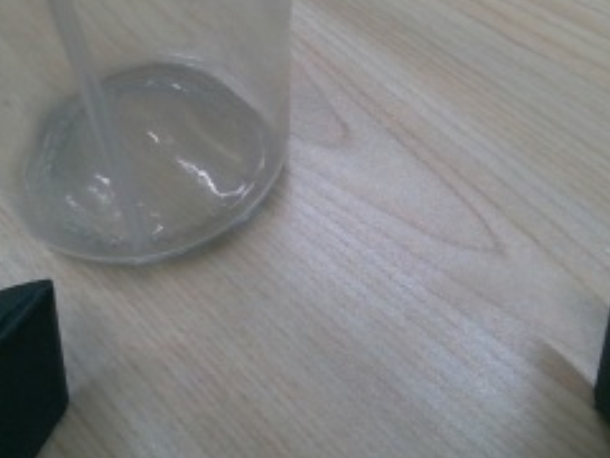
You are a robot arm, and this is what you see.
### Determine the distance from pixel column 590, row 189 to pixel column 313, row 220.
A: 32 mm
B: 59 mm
B: 59 mm

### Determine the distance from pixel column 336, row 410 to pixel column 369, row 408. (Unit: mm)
6 mm

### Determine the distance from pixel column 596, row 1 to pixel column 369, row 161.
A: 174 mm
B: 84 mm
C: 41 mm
B: 84 mm

